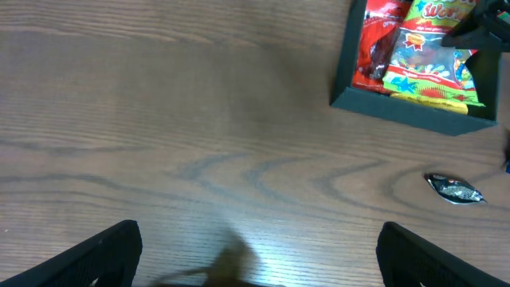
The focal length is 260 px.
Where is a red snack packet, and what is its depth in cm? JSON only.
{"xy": [385, 11], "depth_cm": 38.6}
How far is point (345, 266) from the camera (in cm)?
37.2
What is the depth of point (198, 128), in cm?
40.3
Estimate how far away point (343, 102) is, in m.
0.385
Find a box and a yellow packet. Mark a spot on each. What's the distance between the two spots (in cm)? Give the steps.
Box: pixel (360, 100), depth ≈ 36.1 cm
Yellow packet: pixel (436, 103), depth ≈ 35.5 cm
Offset across the image ≈ 10.4 cm
Depth offset = 36.1 - 35.5 = 0.6 cm
Total distance = sqrt(offset across the image^2 + depth offset^2) = sqrt(10.4^2 + 0.6^2) = 10.4 cm
